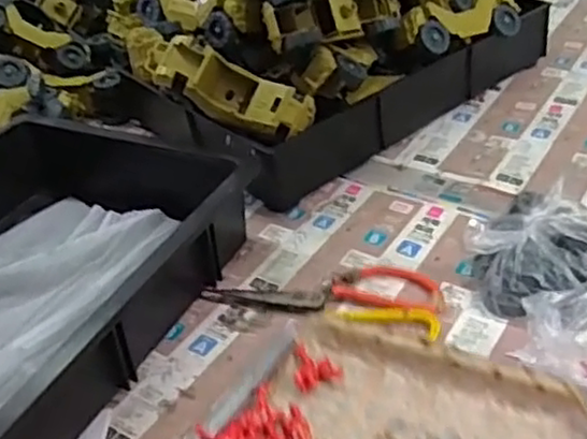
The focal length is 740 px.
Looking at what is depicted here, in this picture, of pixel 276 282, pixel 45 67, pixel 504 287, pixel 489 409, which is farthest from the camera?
pixel 45 67

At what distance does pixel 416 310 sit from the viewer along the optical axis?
62.2cm

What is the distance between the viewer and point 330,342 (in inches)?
23.70

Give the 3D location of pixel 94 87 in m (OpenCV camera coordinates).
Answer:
(-0.259, -0.172, 0.957)

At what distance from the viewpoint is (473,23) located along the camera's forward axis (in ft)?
2.75

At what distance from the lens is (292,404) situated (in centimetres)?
55.0

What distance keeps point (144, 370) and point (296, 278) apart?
0.16m

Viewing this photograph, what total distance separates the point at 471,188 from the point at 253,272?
245 millimetres

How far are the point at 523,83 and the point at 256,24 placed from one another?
1.213 ft

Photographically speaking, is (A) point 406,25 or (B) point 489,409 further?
(A) point 406,25

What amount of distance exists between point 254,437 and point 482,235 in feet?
0.82

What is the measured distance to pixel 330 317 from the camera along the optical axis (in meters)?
0.61

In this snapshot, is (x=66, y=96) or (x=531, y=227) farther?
(x=66, y=96)

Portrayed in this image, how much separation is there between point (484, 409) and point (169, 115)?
0.54 metres

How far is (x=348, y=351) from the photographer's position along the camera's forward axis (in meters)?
0.59

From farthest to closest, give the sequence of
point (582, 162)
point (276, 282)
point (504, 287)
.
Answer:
point (582, 162) > point (276, 282) > point (504, 287)

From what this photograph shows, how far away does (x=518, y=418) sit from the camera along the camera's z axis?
523 millimetres

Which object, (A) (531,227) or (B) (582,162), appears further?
(B) (582,162)

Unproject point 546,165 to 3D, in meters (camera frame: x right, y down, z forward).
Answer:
(0.266, -0.057, 0.776)

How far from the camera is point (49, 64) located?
3.323 feet

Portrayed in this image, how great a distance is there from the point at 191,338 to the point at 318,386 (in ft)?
0.41

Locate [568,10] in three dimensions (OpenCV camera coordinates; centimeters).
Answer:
(41.3, -31.6, 109.7)

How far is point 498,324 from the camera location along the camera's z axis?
0.61 metres
